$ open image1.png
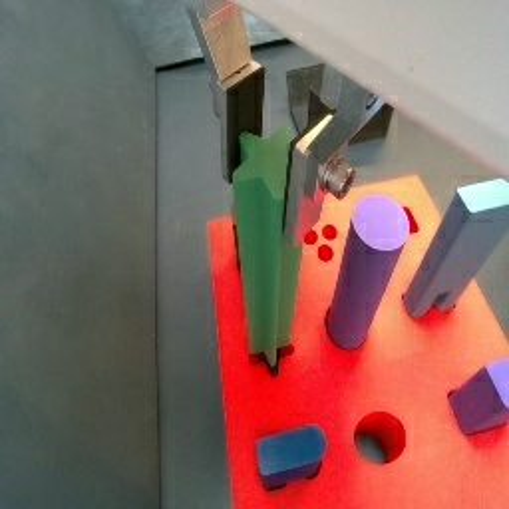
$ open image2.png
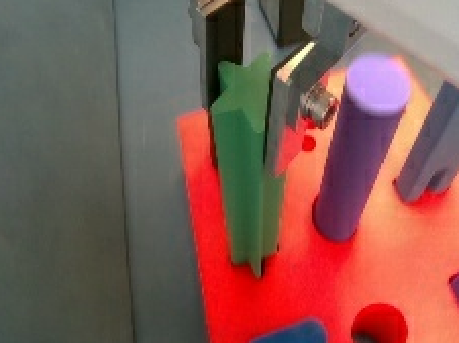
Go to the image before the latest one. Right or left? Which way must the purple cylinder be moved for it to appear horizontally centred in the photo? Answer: left
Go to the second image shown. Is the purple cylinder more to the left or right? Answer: right
